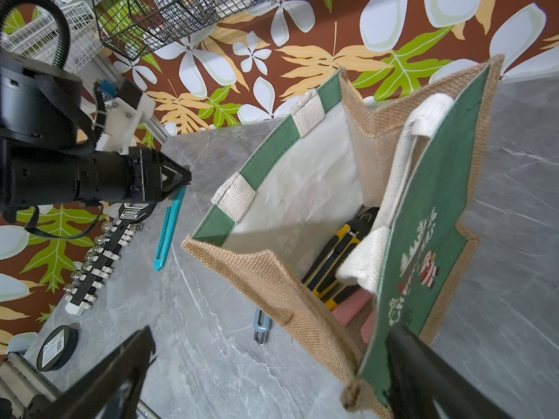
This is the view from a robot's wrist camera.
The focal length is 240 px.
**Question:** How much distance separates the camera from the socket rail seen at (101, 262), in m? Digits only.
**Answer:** 0.576

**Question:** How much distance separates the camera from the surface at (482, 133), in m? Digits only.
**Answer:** 0.233

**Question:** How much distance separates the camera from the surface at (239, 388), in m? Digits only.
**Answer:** 0.337

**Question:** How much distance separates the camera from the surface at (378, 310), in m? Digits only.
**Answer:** 0.118

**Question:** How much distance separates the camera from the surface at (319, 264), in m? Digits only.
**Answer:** 0.346

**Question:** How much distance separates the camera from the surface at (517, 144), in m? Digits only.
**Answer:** 0.396

